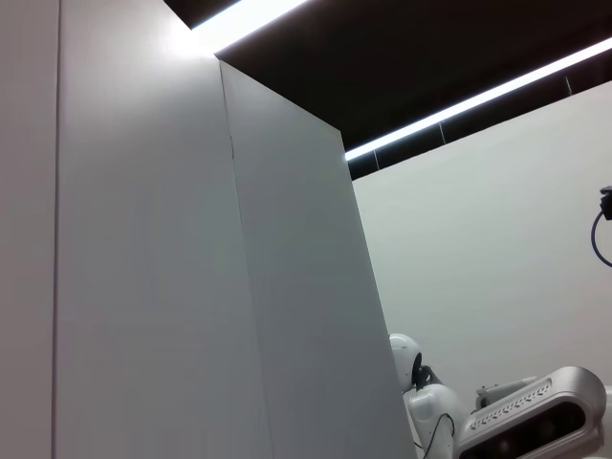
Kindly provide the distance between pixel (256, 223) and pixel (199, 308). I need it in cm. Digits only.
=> 26.5
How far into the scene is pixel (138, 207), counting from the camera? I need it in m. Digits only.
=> 0.749
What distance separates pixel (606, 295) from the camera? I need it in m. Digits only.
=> 2.390
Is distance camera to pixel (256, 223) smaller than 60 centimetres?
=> No
